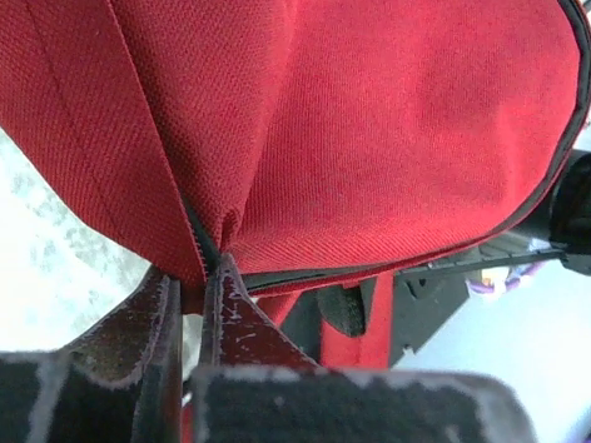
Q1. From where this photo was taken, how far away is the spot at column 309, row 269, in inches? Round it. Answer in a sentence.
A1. Seen from the camera, the spot at column 309, row 269 lies at a depth of 7in.

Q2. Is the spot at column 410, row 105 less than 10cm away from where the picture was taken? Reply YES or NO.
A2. NO

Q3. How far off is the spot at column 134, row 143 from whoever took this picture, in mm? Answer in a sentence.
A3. The camera sees the spot at column 134, row 143 at a depth of 118mm.

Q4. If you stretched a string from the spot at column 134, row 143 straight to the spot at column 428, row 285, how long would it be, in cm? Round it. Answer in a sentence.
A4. The distance from the spot at column 134, row 143 to the spot at column 428, row 285 is 32cm.

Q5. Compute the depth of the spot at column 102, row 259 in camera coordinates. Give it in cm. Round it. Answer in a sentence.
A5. Measured from the camera, the spot at column 102, row 259 is 25cm away.

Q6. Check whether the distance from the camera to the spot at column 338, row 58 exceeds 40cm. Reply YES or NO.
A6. NO

